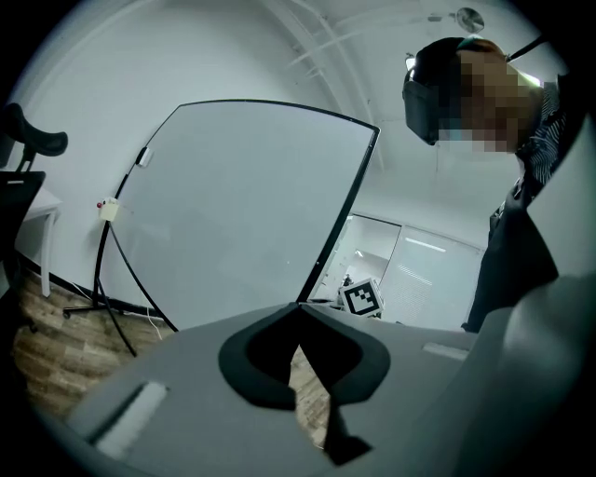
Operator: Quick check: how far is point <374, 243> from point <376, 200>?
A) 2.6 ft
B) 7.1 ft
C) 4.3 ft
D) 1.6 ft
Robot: A
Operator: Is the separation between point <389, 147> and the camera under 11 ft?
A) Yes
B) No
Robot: A
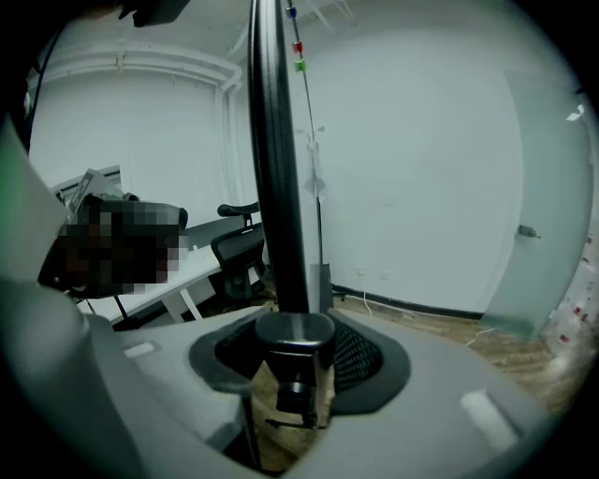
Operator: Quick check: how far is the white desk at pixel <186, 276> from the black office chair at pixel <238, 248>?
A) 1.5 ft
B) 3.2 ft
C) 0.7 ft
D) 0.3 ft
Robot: A
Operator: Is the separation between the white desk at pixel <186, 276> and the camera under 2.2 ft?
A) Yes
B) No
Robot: B
